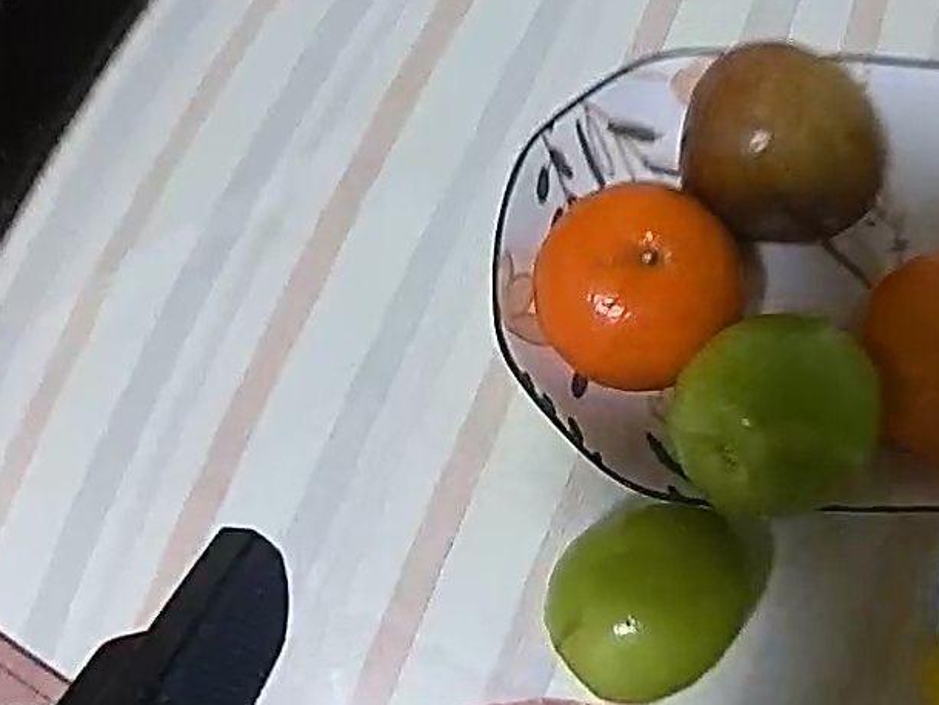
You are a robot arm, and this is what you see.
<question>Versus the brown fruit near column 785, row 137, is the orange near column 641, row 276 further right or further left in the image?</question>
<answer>left</answer>
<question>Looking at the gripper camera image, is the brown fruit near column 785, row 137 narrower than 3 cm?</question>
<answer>Nope.</answer>
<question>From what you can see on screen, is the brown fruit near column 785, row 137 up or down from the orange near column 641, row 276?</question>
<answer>up</answer>
